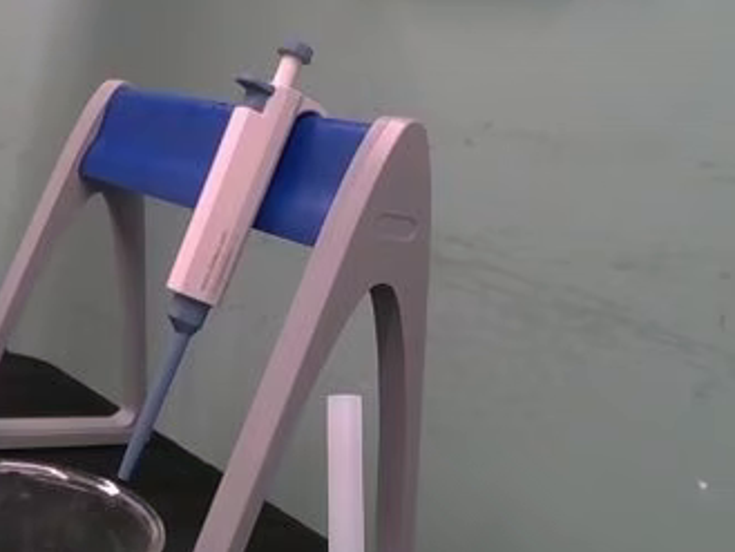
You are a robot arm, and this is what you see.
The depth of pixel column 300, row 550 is 559 millimetres.
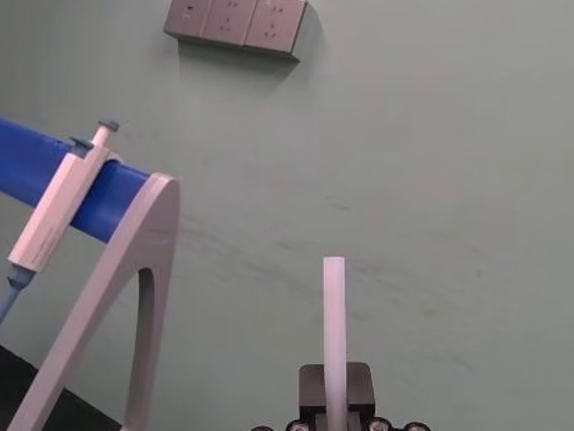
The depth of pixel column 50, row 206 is 463 millimetres.
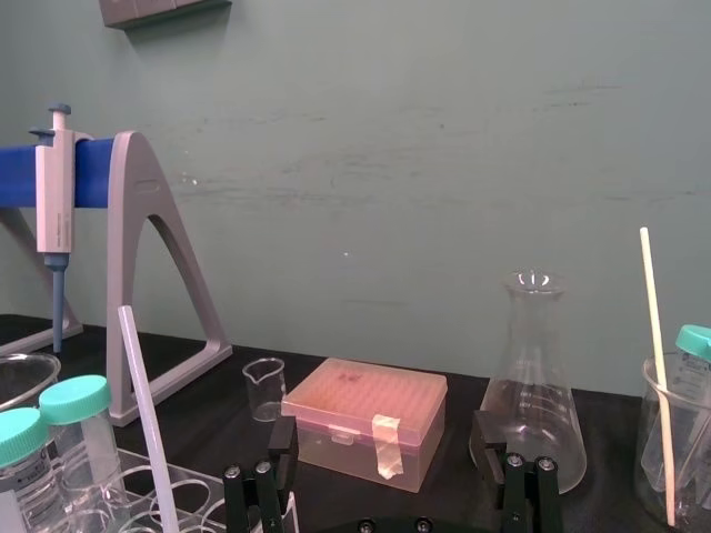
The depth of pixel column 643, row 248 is 309 millimetres.
